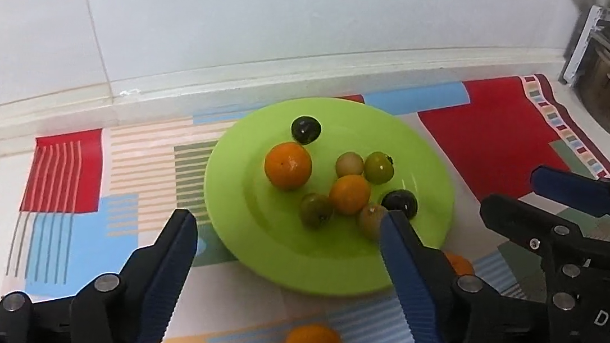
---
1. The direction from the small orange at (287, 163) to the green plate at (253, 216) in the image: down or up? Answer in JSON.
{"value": "down"}
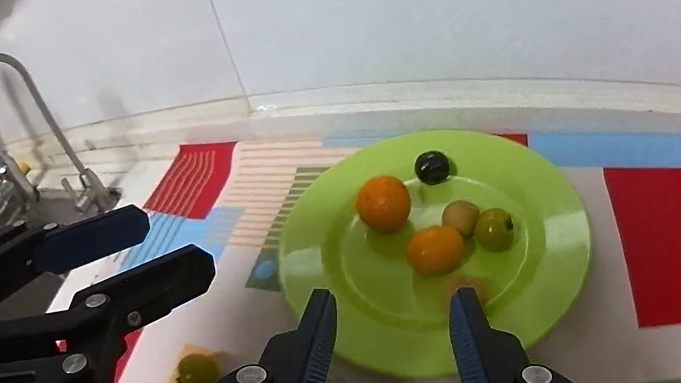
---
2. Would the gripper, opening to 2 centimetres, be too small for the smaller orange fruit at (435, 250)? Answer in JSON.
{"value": true}
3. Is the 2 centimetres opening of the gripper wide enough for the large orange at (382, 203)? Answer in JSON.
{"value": false}
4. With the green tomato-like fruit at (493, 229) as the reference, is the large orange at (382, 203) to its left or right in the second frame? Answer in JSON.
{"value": "left"}
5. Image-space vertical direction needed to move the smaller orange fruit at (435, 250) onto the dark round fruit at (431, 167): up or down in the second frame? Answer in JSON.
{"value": "up"}
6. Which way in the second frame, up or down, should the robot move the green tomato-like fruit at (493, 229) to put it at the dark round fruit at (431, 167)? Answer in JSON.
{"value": "up"}
